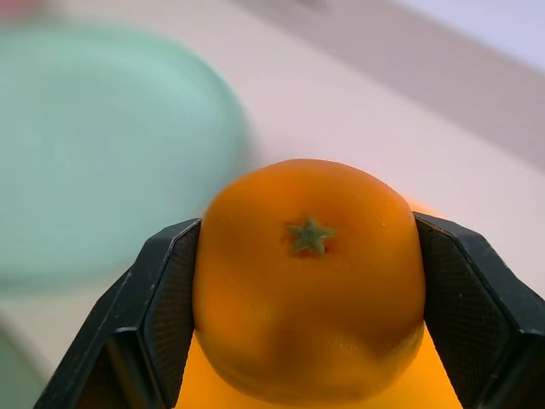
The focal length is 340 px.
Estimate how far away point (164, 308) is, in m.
0.066
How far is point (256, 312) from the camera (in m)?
0.073
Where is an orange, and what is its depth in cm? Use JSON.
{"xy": [309, 290], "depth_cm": 7.4}
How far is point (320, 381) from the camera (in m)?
0.071
